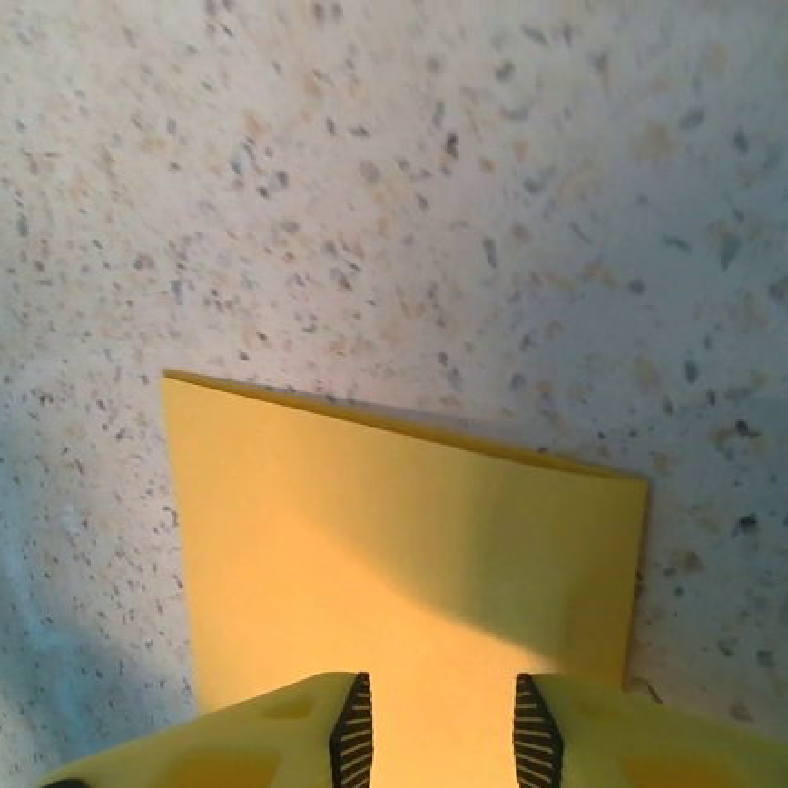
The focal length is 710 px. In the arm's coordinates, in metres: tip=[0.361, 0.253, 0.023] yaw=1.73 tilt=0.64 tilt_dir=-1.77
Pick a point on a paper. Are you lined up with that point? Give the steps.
Paper: at (396, 547)
Going straight down, the gripper lands at: (499, 657)
Gap right in the picture ≈ -0.018 m
Gap up in the picture ≈ 0.013 m
Picture right, in the arm's axes = (cos(yaw), sin(yaw)) = (cos(1.73), sin(1.73)) = (-0.159, 0.987)
Picture up, in the arm's axes = (-sin(yaw), cos(yaw)) = (-0.987, -0.159)
Move = gap right * picture right + gap up * picture up = -0.018 * (-0.159, 0.987) + 0.013 * (-0.987, -0.159) = (-0.010, -0.020) m
Goal = tip + move = (0.361, 0.253) + (-0.010, -0.020) = (0.351, 0.233) m
Distance to move = sqrt((-0.010)^2 + (-0.020)^2) = 0.022 m
Lined up (within 0.02 m)? 0.022 >= 0.02, so no
